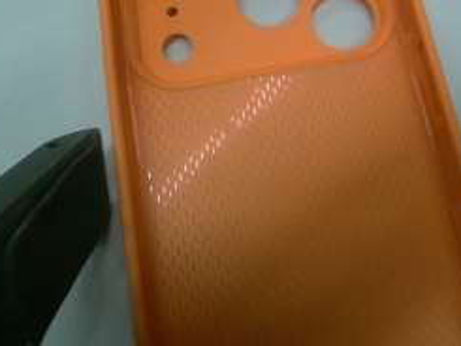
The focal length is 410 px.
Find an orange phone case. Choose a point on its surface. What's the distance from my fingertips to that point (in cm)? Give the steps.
Where the fingertips would meet: pixel (287, 147), depth ≈ 11.4 cm
Orange phone case: pixel (296, 168), depth ≈ 9.8 cm
Ahead = object depth - fingertip depth = 9.8 - 11.4 = -1.6 cm
Right of the fingertips ≈ 0.1 cm
Down from the fingertips ≈ 0.4 cm
Straight-line distance = √(ahead² + right² + down²) = √((-1.6)² + 0.1² + 0.4²) = 1.7 cm
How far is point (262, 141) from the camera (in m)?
0.099
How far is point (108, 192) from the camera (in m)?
0.089
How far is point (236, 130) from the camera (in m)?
0.100
